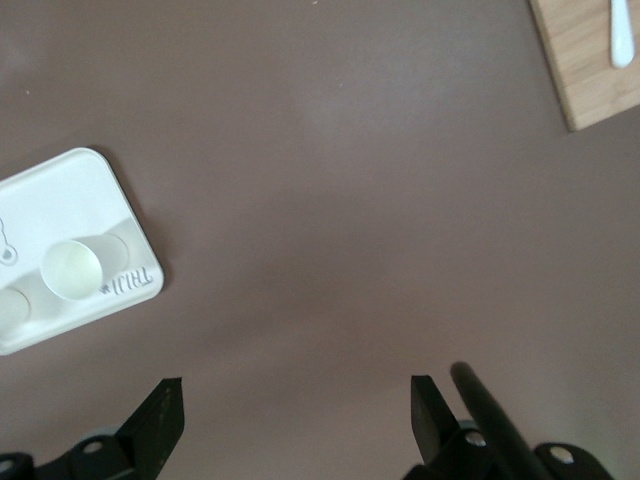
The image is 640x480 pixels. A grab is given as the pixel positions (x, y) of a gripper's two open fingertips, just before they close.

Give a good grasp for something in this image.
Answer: [[71, 231], [108, 291]]

